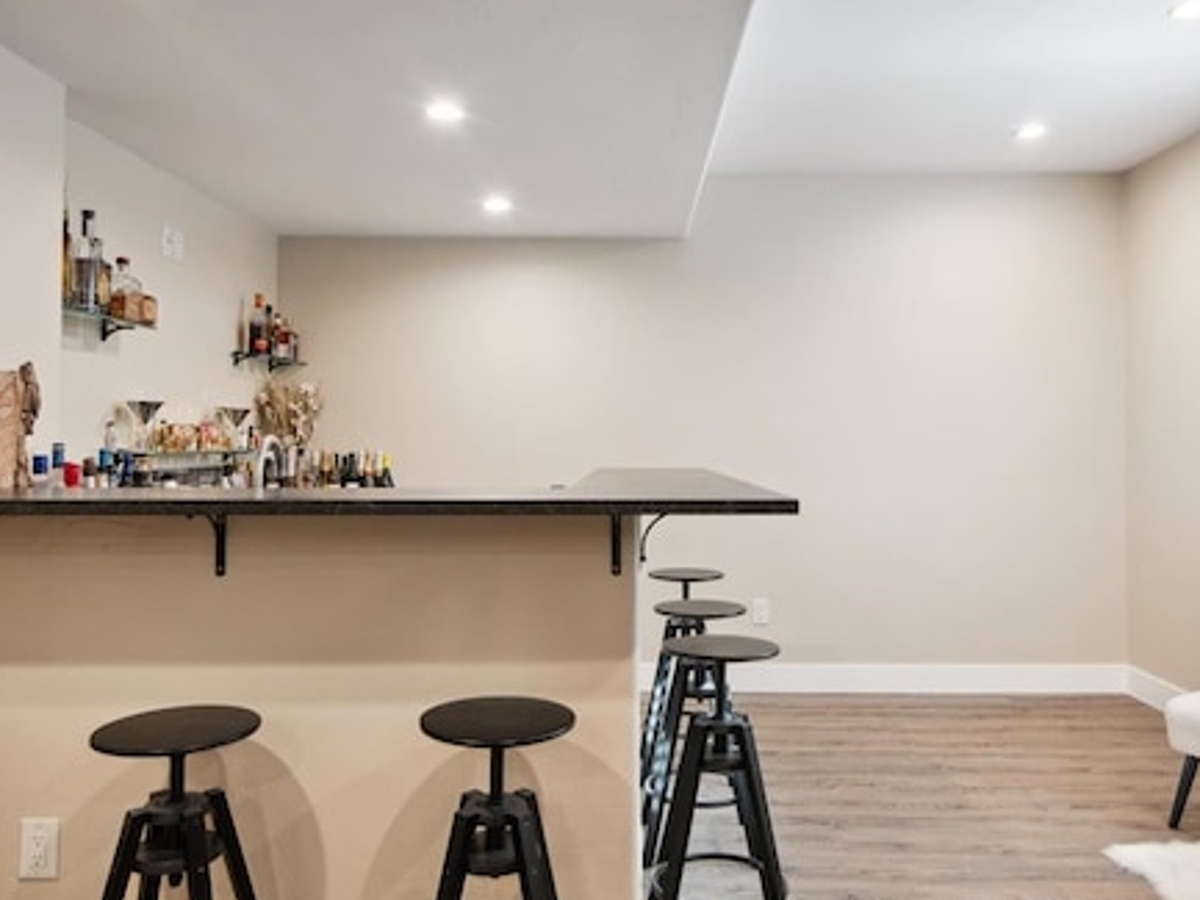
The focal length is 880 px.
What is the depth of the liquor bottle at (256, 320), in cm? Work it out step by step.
Edge pixels: (258, 292), (256, 356)
Physical size ≈ 30.9 cm
Size in pixels = sqrt((258 - 256)^2 + (356 - 292)^2) = 64 px
Depth = focal length * physical size / size in pixels = 880 * 30.9 / 64 = 424.9 cm
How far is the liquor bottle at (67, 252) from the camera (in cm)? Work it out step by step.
Edge pixels: (67, 208), (66, 306)
Physical size ≈ 30.8 cm
Size in pixels = sqrt((67 - 66)^2 + (306 - 208)^2) = 98 px
Depth = focal length * physical size / size in pixels = 880 * 30.8 / 98 = 276.6 cm
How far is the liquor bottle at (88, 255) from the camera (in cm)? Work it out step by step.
Edge pixels: (95, 210), (88, 313)
Physical size ≈ 33.0 cm
Size in pixels = sqrt((95 - 88)^2 + (313 - 210)^2) = 103 px
Depth = focal length * physical size / size in pixels = 880 * 33.0 / 103 = 281.9 cm
